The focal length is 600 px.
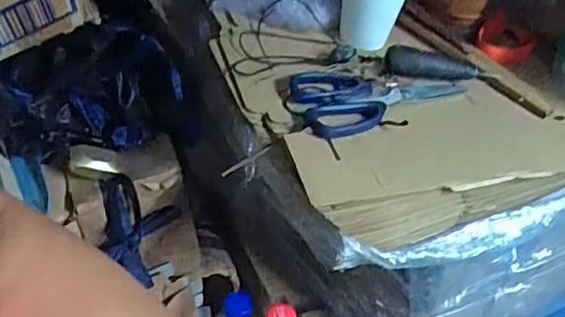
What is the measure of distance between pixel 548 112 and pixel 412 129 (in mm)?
148

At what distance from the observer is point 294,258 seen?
710 millimetres

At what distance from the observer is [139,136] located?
2.051 ft

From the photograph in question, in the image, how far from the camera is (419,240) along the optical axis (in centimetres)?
50.2

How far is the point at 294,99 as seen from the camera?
0.54 metres

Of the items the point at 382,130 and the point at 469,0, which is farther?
the point at 469,0

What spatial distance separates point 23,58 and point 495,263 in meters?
0.44

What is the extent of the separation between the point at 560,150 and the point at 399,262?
0.673 ft

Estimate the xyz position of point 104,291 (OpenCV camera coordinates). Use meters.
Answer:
(-0.076, 0.057, 0.258)

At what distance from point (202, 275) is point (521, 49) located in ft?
1.42

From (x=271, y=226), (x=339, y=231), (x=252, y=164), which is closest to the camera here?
(x=339, y=231)

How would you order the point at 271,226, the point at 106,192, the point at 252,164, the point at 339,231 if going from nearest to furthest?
the point at 339,231, the point at 252,164, the point at 106,192, the point at 271,226

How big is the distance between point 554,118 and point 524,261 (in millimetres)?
141

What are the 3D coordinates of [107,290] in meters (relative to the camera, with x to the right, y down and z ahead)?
(-0.075, 0.057, 0.259)

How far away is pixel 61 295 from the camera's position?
0.25m

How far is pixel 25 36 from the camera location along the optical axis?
1.602ft

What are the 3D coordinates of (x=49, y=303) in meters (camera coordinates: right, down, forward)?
(-0.094, 0.059, 0.244)

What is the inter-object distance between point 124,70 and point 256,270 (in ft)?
0.95

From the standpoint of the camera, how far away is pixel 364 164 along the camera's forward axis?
1.603 ft

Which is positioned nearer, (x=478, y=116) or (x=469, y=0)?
(x=478, y=116)

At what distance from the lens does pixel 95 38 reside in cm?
53.2

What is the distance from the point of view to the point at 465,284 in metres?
0.53
